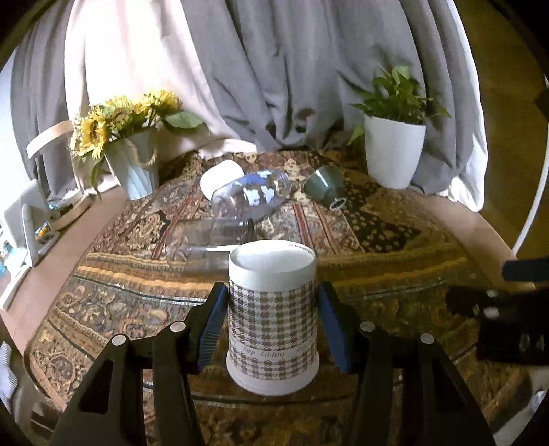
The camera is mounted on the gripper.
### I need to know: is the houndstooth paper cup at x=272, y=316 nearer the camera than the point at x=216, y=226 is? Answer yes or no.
Yes.

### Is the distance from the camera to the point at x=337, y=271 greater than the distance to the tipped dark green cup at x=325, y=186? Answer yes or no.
No.

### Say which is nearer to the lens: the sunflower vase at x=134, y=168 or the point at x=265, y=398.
The point at x=265, y=398.

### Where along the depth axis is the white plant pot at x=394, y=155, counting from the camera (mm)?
About 350 millimeters.

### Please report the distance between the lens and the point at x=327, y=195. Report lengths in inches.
About 13 inches.

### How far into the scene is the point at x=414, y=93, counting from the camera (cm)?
About 31 centimeters.

